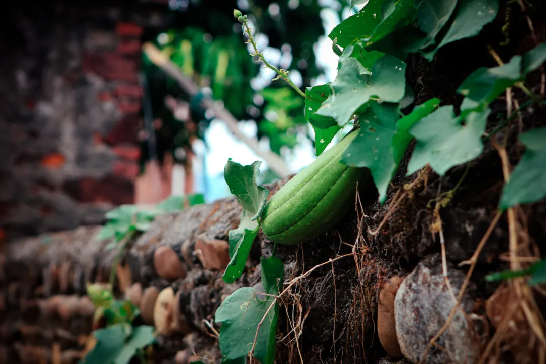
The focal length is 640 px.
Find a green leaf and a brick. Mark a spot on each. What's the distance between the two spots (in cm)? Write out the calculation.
Green leaf: pixel (375, 144), depth ≈ 61.3 cm
Brick: pixel (101, 190), depth ≈ 197.7 cm
Difference across the image ≈ 63.4 cm
Depth difference = 197.7 − 61.3 = 136.4 cm
Total distance = √(difference across the image² + depth difference²) = √(63.4² + 136.4²) = 150.4 cm
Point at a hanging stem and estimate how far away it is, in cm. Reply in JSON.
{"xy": [260, 55], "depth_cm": 68.4}
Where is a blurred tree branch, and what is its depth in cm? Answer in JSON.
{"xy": [217, 109], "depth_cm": 258.2}
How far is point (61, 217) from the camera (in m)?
1.973
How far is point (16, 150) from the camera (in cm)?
196.1
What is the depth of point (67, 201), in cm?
197.4
